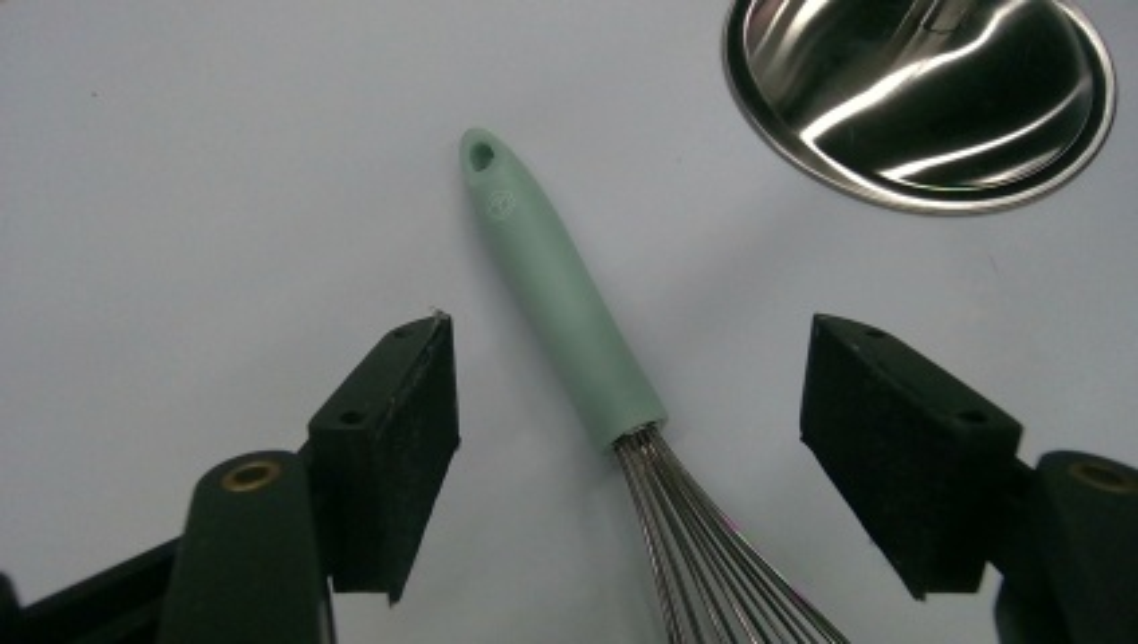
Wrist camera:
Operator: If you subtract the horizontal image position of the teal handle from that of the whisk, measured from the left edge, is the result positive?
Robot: yes
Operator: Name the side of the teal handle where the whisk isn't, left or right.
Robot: left
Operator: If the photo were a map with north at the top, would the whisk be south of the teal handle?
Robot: yes
